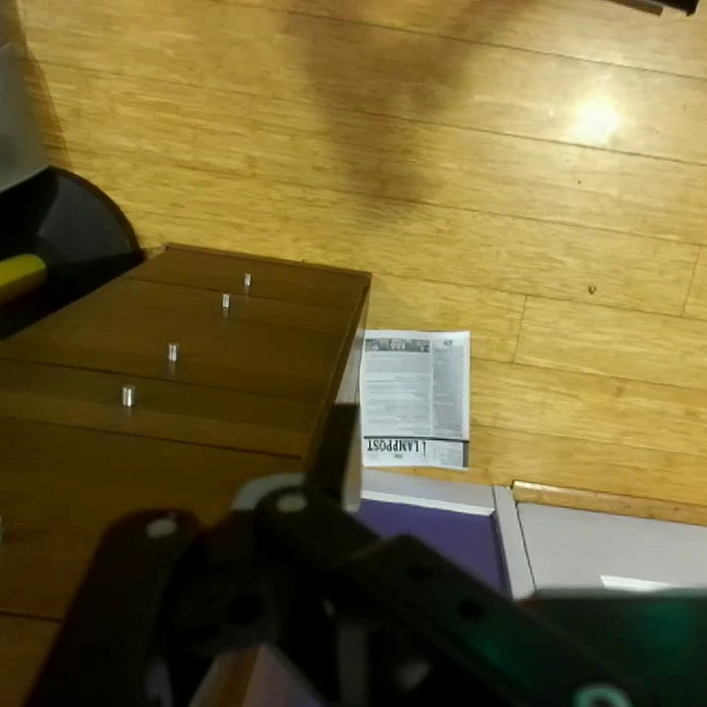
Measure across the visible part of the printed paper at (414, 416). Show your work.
True size ≈ 28.0 cm
Opposite edges: (414, 466), (415, 330)
Size in pixels = sqrt((415 - 414)^2 + (466 - 330)^2) = 136 px
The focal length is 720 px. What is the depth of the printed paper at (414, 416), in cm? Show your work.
Depth = focal length * true size / size in pixels = 720 * 28.0 / 136 = 148.2 cm
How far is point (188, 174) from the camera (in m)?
1.274
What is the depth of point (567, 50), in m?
1.205
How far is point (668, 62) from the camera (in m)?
1.210
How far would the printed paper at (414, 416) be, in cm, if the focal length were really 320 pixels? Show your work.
Depth = focal length * true size / size in pixels = 320 * 28.0 / 136 = 65.9 cm
